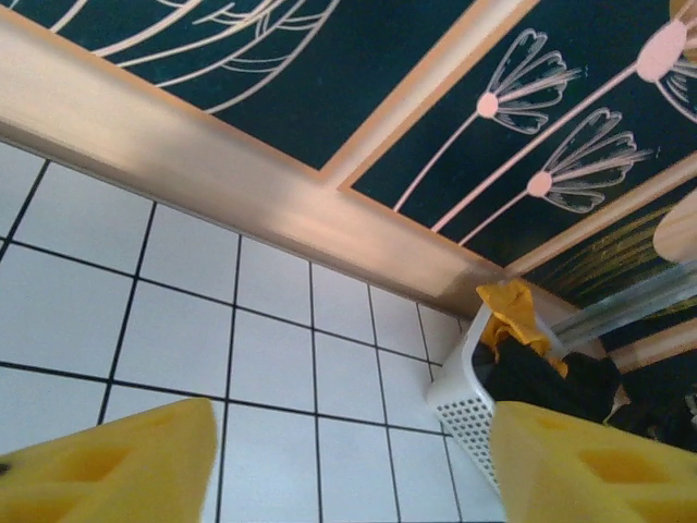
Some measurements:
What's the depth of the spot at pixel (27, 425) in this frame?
11.5 inches.
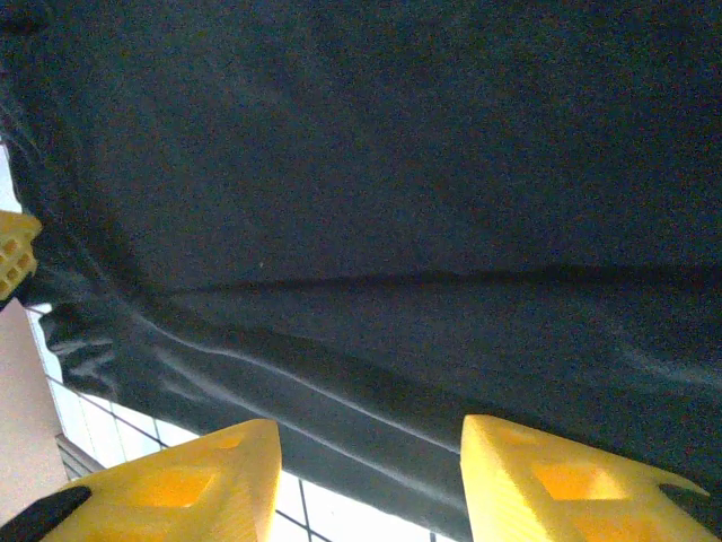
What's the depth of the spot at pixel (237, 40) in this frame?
8.5 inches.
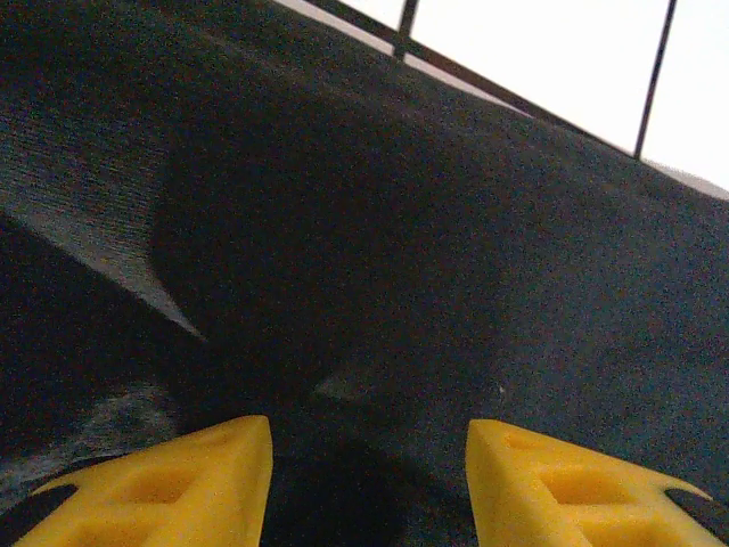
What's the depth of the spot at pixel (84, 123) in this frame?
3.4 inches.
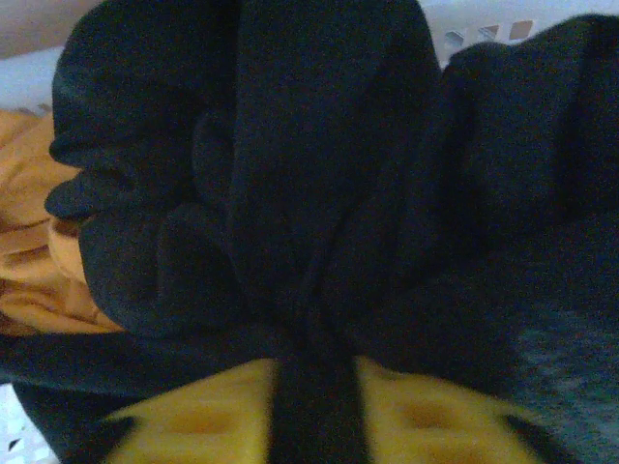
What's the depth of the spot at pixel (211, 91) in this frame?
4.7 inches.
